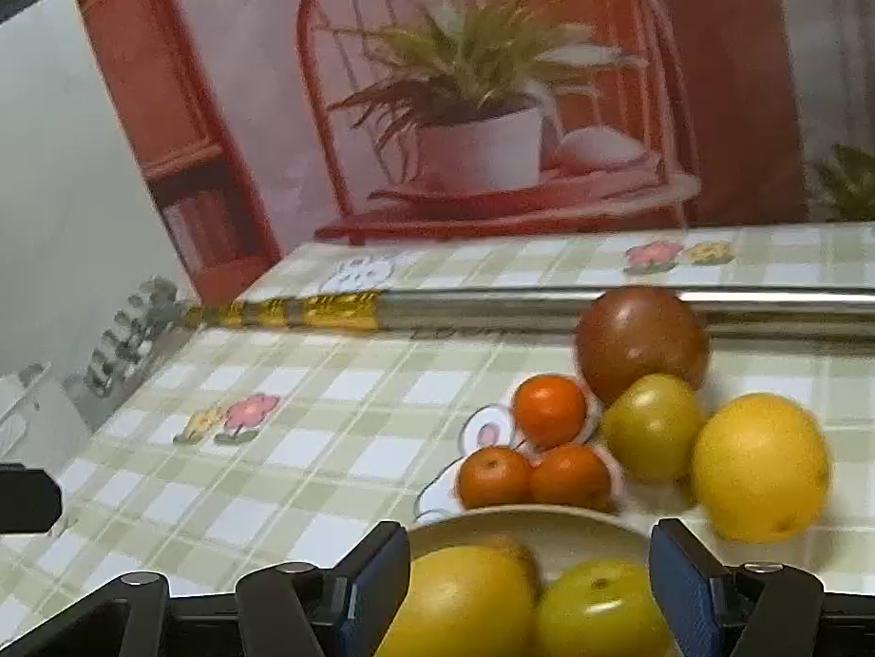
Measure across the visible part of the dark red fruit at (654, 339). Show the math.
Actual size ≈ 6.3 cm
Opposite edges: (574, 354), (706, 330)
Apparent size = √((706 − 574)² + (354 − 330)²) = 134 px
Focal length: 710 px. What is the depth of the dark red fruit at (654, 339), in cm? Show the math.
Depth = focal length × actual size / apparent size = 710 × 6.3 / 134 = 33.4 cm
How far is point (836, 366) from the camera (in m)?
0.342
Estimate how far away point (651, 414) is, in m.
0.291
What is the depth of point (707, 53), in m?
0.606
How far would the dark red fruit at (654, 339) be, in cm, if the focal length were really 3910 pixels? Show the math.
Depth = focal length × actual size / apparent size = 3910 × 6.3 / 134 = 183.8 cm
